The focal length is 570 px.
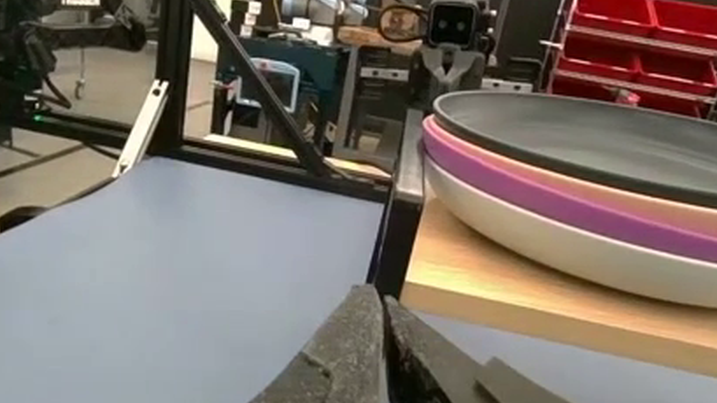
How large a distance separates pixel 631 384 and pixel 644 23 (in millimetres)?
3904

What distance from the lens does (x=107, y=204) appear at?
579 mm

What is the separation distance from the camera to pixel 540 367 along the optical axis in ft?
1.505

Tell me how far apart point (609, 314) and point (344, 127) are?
273.1 centimetres

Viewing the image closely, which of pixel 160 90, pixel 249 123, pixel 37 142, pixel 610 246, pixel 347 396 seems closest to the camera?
pixel 347 396

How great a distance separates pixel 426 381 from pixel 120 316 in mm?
371

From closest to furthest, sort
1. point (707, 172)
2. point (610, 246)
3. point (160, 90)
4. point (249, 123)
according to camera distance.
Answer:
point (610, 246) → point (707, 172) → point (160, 90) → point (249, 123)

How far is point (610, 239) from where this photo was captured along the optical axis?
0.214 m

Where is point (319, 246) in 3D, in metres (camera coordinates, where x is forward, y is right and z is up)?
(0.588, -0.041, -0.046)

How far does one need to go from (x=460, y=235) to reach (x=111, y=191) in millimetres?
476

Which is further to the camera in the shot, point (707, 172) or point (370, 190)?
point (370, 190)

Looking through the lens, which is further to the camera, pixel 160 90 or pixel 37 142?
pixel 37 142

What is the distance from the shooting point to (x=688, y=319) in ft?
0.731

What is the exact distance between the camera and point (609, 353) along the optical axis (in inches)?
8.41

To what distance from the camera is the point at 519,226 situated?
230 millimetres

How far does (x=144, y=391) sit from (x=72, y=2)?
0.707 m

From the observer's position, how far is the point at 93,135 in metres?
0.790

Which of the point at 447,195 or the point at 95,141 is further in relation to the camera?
the point at 95,141

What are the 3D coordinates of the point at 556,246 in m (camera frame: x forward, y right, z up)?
(0.224, 0.076, -0.017)

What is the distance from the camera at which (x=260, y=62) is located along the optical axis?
2.680 metres

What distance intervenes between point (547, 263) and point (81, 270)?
365 millimetres

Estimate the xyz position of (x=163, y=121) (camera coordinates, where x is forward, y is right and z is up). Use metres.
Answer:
(0.760, -0.267, 0.109)

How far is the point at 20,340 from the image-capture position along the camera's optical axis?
34.3 centimetres
